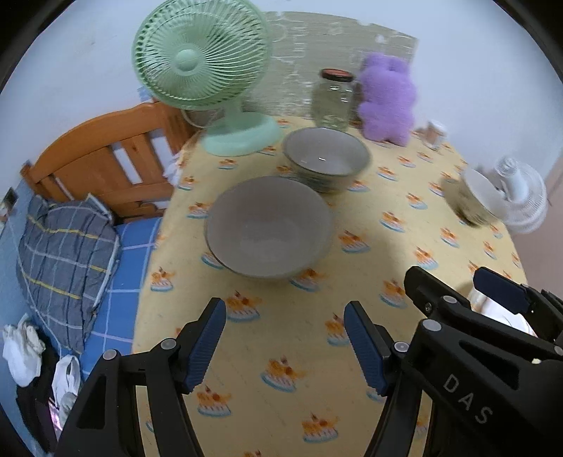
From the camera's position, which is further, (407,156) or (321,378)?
(407,156)

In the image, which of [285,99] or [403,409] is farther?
[285,99]

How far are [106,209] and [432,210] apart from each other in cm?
101.2

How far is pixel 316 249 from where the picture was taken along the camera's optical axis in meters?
0.201

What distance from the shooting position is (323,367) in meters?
0.201

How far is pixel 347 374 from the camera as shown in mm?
195

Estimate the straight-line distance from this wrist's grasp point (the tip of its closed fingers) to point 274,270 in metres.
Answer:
0.066

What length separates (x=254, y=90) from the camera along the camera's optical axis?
16.42 inches

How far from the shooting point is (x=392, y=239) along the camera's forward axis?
284 millimetres

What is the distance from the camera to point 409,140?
0.437 metres

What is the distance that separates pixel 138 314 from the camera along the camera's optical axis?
0.731 feet

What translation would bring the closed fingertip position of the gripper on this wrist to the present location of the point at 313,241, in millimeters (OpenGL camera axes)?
(31, 39, -89)

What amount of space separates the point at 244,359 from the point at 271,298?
0.246ft

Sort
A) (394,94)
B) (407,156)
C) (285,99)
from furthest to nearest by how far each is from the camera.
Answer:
1. (285,99)
2. (407,156)
3. (394,94)

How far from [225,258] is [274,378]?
134mm

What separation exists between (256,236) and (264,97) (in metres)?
0.397

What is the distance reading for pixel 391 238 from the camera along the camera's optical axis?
0.933ft

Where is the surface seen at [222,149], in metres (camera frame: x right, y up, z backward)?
(-0.120, 0.187, -0.383)

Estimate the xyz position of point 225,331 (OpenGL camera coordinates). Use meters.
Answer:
(-0.065, -0.095, -0.221)

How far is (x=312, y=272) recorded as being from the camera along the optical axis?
25.9cm

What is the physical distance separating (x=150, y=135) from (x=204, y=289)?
521 millimetres

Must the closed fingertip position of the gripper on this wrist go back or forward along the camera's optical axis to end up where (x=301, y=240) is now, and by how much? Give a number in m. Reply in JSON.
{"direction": "forward", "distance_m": 0.112}

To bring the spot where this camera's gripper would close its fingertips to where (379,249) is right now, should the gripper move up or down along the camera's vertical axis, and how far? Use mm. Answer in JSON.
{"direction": "up", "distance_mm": 29}

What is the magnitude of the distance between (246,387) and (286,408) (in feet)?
0.156

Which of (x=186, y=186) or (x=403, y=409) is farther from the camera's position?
(x=186, y=186)

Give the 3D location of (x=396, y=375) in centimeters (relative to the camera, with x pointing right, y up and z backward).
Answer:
(4.1, -4.8, -6.1)

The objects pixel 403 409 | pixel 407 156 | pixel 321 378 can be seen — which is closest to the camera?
pixel 403 409
